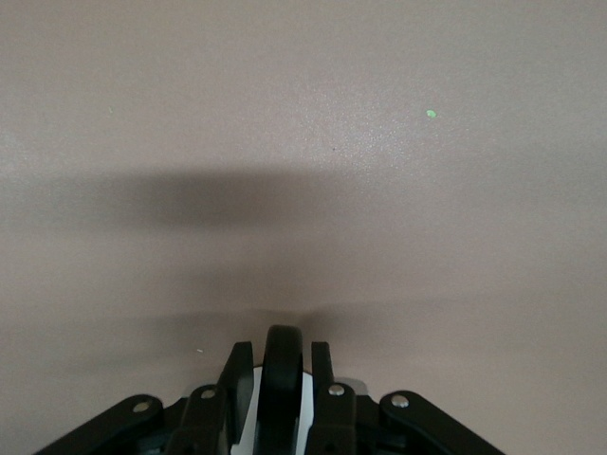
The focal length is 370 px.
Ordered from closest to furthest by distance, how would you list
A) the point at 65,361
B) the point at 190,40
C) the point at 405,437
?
the point at 405,437 < the point at 190,40 < the point at 65,361

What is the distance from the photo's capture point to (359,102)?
7.08 inches

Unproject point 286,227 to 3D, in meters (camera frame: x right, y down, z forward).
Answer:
(-0.010, -0.001, 0.189)

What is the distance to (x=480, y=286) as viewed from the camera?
197 mm

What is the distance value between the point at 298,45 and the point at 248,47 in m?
0.024

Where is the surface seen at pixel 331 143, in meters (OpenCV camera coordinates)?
(0.013, -0.042, 0.183)

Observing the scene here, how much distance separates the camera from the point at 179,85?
0.579 feet

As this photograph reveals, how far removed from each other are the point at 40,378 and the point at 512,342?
261 millimetres

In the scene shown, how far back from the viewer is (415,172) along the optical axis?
0.610 ft

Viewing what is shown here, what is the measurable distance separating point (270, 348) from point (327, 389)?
0.140ft

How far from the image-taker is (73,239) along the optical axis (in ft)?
0.614

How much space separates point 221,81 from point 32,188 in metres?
0.109

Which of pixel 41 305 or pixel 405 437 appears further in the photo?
pixel 41 305

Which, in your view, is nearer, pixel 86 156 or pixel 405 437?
pixel 405 437

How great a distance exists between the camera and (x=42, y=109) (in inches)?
6.95

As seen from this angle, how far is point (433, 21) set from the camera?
0.174 meters

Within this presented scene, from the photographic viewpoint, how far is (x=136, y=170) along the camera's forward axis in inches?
7.18

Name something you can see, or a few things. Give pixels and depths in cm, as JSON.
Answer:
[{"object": "handle", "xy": [281, 389], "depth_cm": 14.3}]
